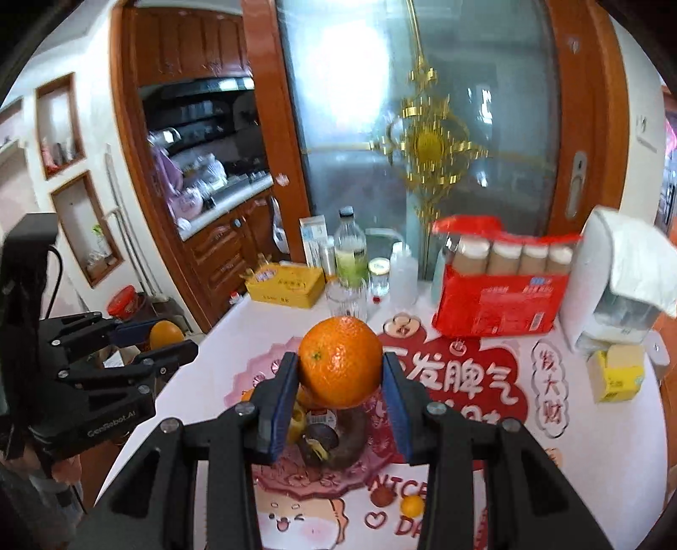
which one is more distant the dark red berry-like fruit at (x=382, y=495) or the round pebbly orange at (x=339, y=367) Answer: the dark red berry-like fruit
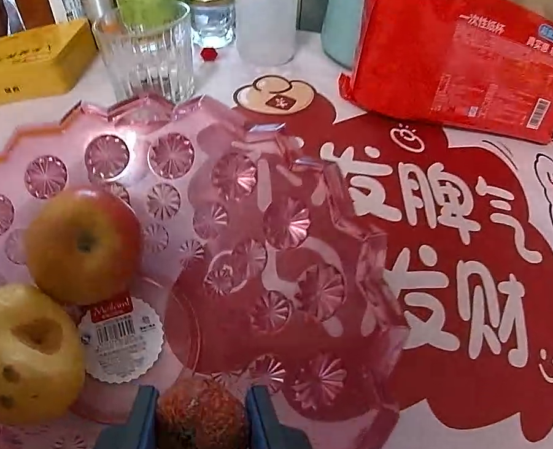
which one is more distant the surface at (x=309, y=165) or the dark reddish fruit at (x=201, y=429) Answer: the surface at (x=309, y=165)
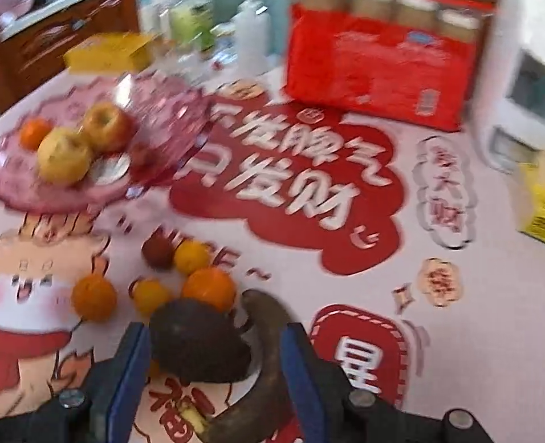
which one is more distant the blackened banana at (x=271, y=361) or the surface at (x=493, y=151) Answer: the surface at (x=493, y=151)
